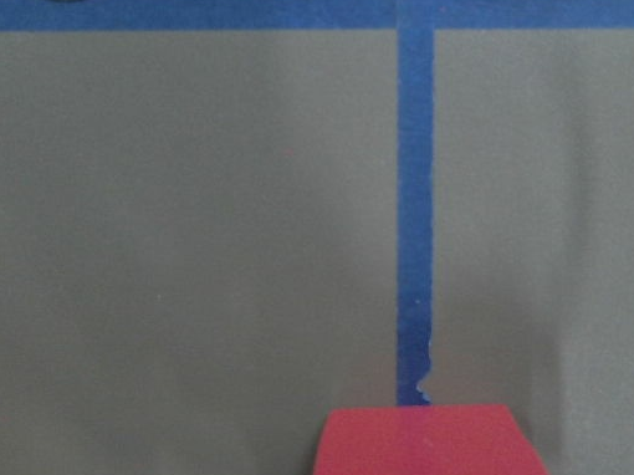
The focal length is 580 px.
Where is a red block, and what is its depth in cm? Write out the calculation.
Pixel: (440, 464)
Edge pixels: (316, 464), (542, 464)
Size in the image = 542 - 316 = 226 px
Physical size: about 5.1 cm
Depth = focal length * physical size / size in the image = 580 * 5.1 / 226 = 13.1 cm
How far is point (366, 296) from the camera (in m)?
0.16
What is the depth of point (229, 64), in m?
0.16
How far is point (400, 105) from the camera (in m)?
0.16
